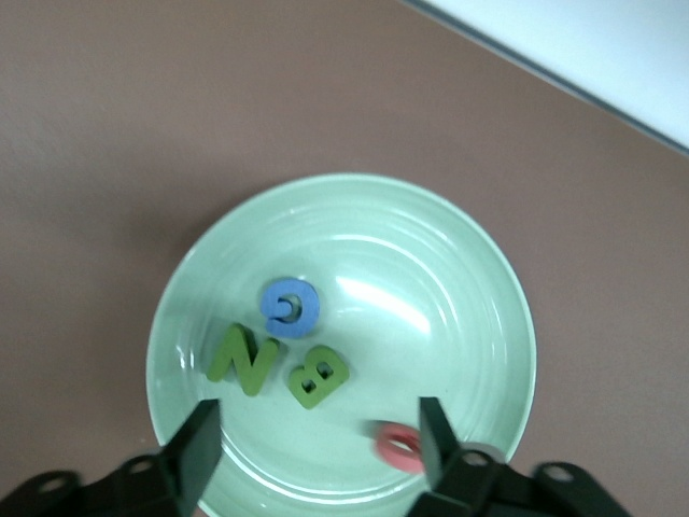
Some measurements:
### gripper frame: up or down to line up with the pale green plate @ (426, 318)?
up

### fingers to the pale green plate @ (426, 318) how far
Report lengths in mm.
88 mm

